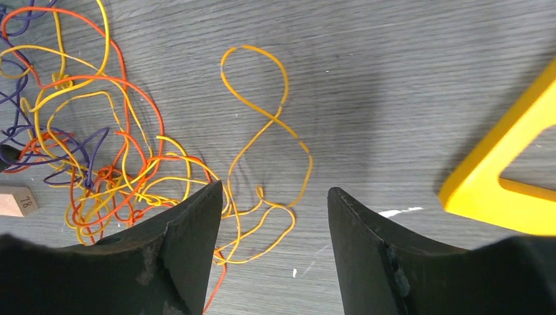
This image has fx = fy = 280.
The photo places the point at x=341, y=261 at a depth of 115 mm.
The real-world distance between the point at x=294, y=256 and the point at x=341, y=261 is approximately 95 mm.
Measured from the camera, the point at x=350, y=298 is 101 mm away.
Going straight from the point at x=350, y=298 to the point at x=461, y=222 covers 99 mm.
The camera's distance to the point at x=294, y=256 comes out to 204 mm.
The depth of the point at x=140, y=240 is 75 mm.
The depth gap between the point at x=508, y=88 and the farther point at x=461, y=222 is 30 mm.
